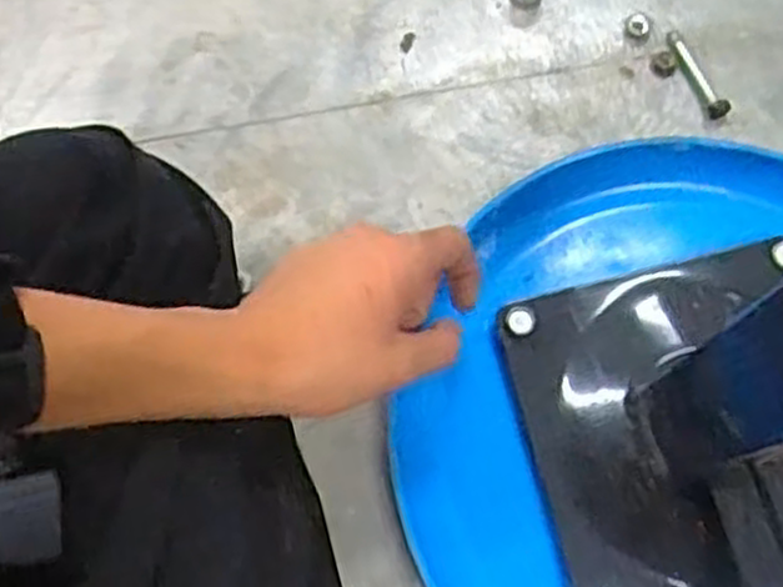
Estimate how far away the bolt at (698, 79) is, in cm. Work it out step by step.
Edge pixels: (667, 33), (724, 119)
Real size ~ 5.9 cm
Size in the image = sqrt((724 - 667)**2 + (119 - 33)**2) = 103 px
Focal length ~ 940 px
Distance = focal length * real size / size in the image = 940 * 5.9 / 103 = 53.8 cm
